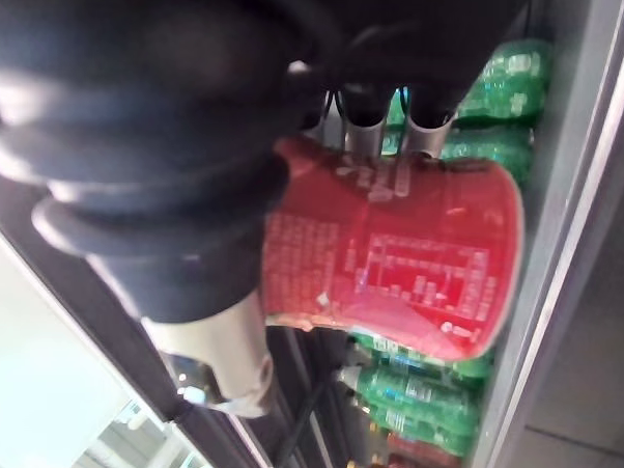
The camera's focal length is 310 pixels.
Question: From where this photo was taken, how far away is pixel (x=447, y=368)?
Answer: Somewhere near 0.503 meters.

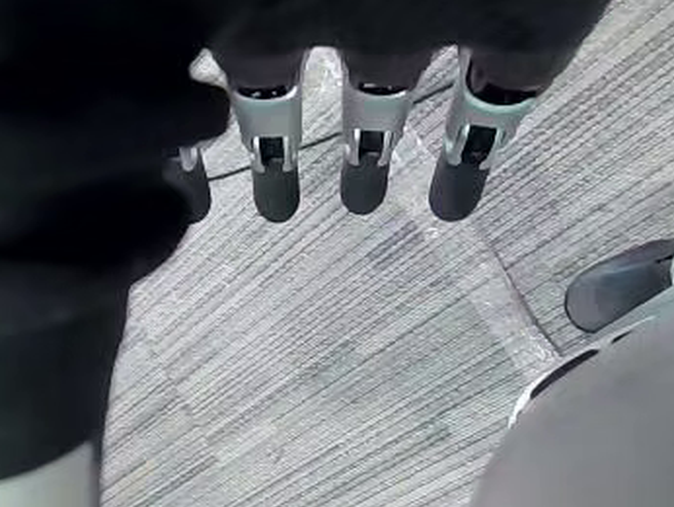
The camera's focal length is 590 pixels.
Question: From where this photo was taken, how far away is pixel (x=240, y=250)?
Answer: Somewhere near 0.679 meters.

